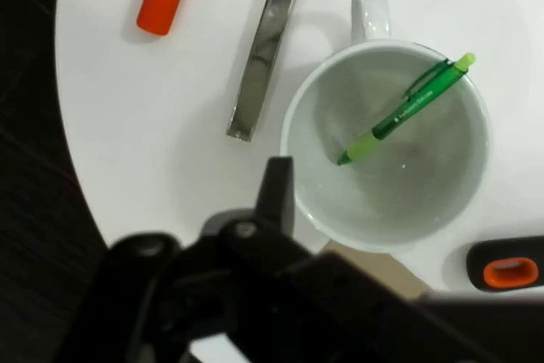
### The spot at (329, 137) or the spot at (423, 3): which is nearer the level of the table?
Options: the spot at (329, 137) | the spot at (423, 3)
the spot at (423, 3)

